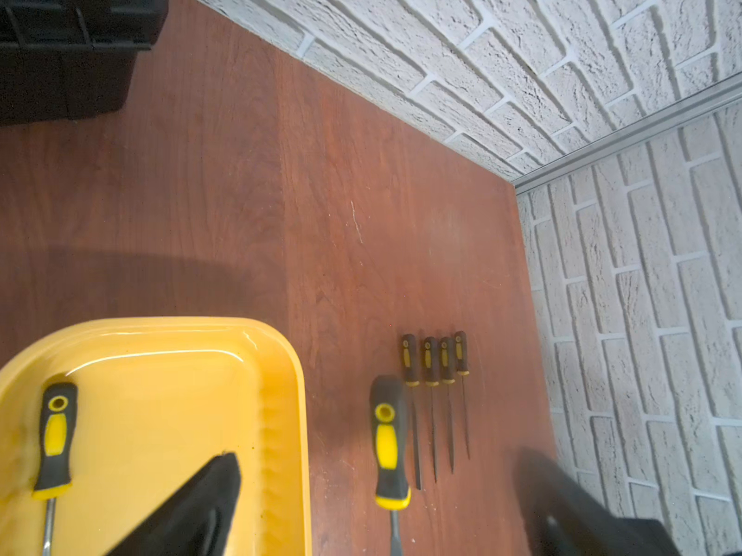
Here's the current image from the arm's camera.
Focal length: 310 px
Looking down the gripper's axis, the fingertips are behind the handle at x=59, y=396 by 0.082 meters.
Horizontally, the handle at x=59, y=396 is offset from the gripper to the left.
